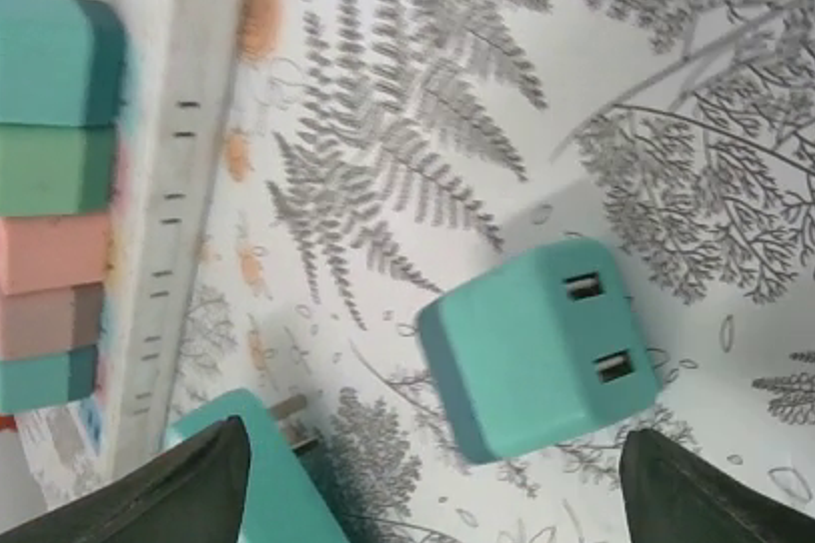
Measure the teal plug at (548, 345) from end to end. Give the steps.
Real span ~ 4.9 cm
Opposite edges: (435, 386), (633, 315)
Span in the image = sqrt((633 - 435)**2 + (386 - 315)**2) = 210 px
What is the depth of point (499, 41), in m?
0.188
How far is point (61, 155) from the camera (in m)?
0.297
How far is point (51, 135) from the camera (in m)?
0.290
